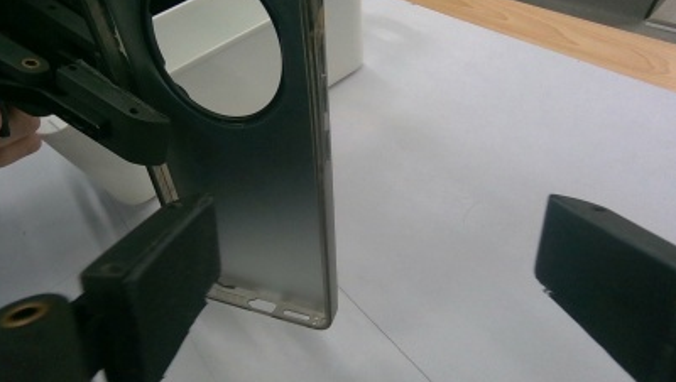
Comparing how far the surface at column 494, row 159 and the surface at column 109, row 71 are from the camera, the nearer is the surface at column 109, row 71.
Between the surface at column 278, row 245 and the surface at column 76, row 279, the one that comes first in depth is the surface at column 278, row 245.
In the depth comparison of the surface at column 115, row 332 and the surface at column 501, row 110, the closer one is the surface at column 115, row 332.
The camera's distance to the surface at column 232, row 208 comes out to 16 centimeters.
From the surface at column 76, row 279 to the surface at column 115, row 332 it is 28 centimeters.
